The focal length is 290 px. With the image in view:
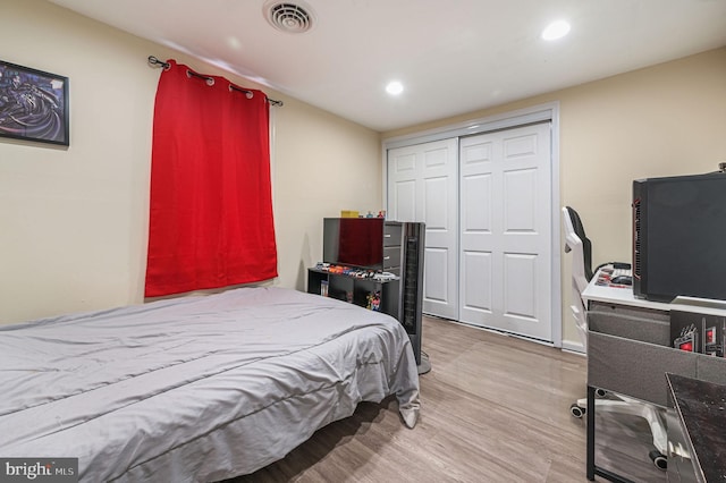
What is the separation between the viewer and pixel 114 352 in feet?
4.36

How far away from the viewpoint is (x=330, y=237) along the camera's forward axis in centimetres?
313

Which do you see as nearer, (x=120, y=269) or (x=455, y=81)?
(x=120, y=269)

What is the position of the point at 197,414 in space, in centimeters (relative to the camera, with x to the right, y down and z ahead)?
(-58, 60, 102)

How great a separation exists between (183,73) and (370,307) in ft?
7.82

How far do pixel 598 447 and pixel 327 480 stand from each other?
143cm

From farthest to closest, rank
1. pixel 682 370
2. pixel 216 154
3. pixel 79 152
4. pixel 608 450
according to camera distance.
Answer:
pixel 216 154, pixel 79 152, pixel 608 450, pixel 682 370

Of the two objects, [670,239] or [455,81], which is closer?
[670,239]

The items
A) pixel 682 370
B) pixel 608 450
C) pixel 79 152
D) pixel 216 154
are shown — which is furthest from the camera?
pixel 216 154

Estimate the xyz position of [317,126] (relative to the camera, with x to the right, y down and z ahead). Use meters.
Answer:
(-0.52, -1.30, 3.28)

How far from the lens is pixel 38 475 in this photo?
0.75m

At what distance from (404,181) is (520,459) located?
10.4ft

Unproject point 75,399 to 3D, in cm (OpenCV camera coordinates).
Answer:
(-97, 53, 98)

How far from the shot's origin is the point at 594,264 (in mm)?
2605

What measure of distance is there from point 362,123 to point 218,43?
1962 millimetres

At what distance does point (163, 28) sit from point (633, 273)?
3175 mm

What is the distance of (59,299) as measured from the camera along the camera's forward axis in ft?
5.90

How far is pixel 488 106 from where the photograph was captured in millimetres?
3166

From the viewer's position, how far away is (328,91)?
287 centimetres

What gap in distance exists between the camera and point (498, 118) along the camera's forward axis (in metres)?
3.14

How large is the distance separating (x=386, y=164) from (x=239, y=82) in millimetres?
2115

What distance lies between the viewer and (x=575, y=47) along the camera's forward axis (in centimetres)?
211

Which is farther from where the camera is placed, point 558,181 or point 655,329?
point 558,181
